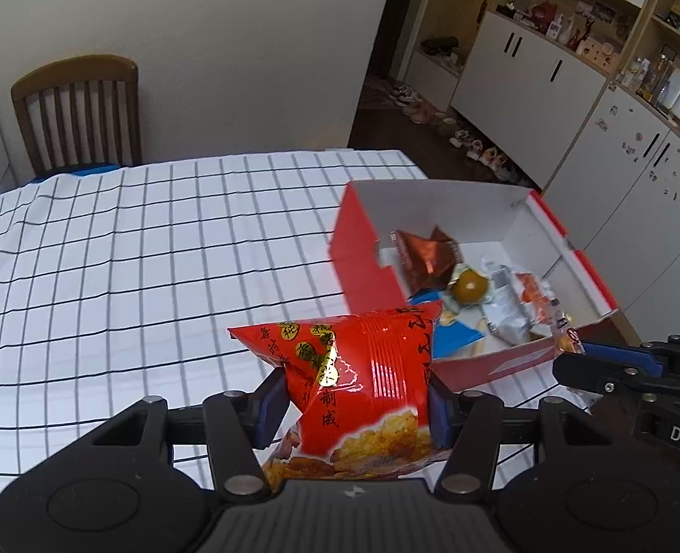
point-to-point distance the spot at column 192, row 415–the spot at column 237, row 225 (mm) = 388
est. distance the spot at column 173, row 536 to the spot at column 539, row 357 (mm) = 398
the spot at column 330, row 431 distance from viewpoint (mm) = 117
